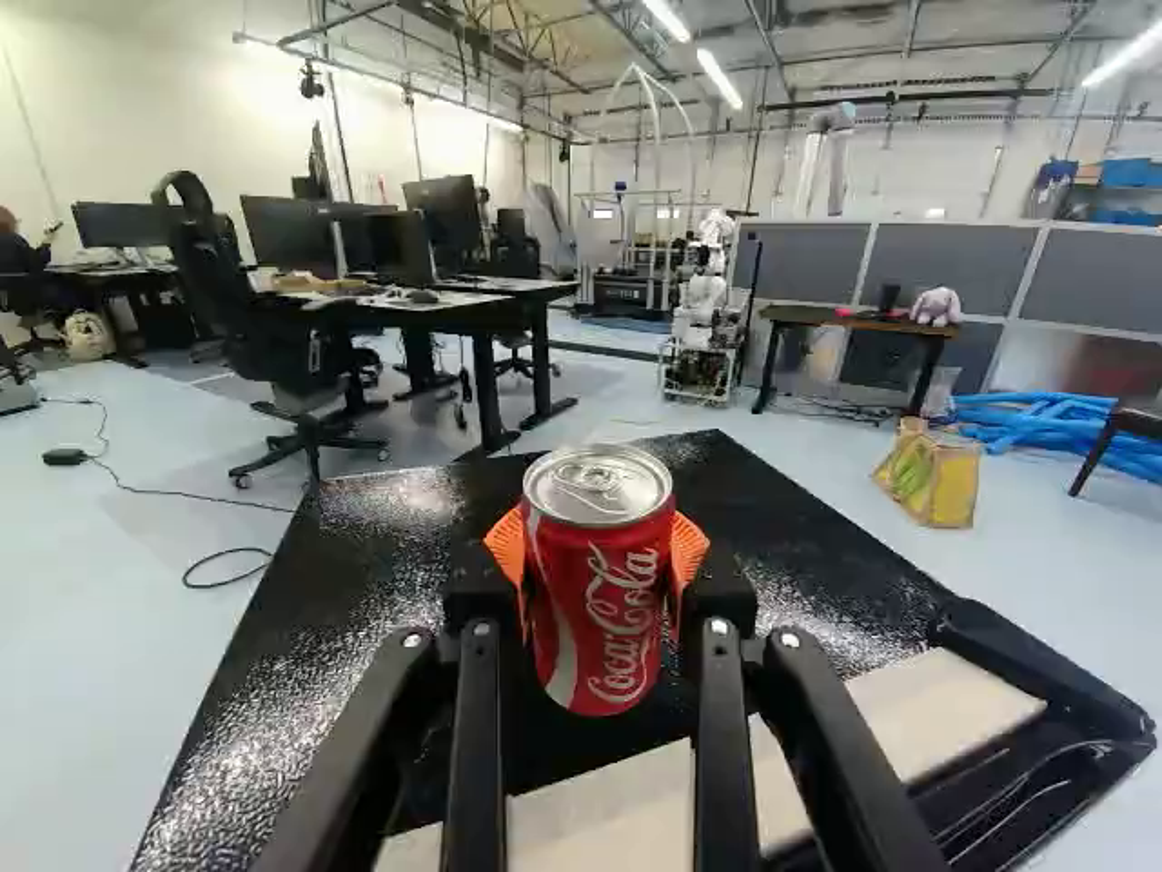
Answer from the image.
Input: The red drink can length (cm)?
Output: About 11.5 centimeters.
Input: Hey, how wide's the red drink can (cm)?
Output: About 4.6 centimeters.
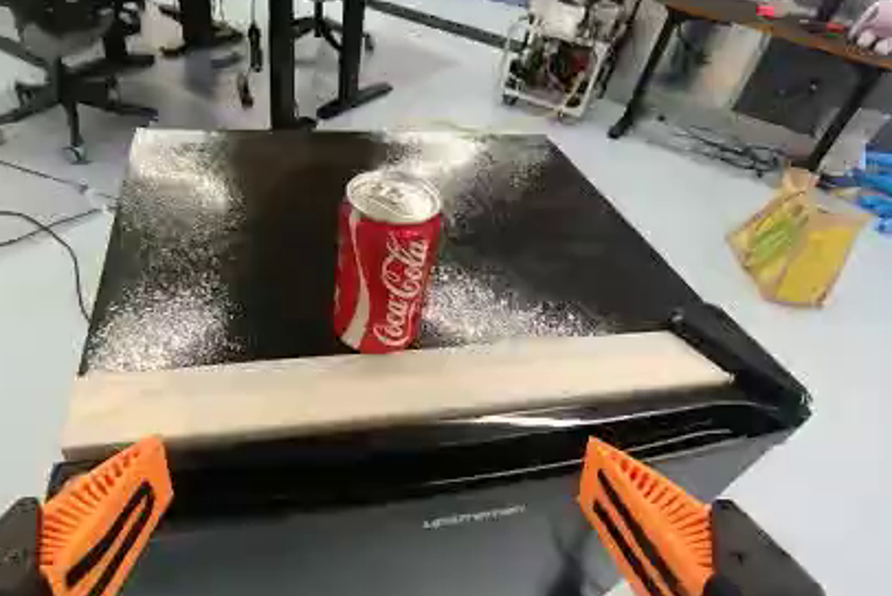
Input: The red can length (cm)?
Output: About 11.4 centimeters.
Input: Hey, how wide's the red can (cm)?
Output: About 5.4 centimeters.
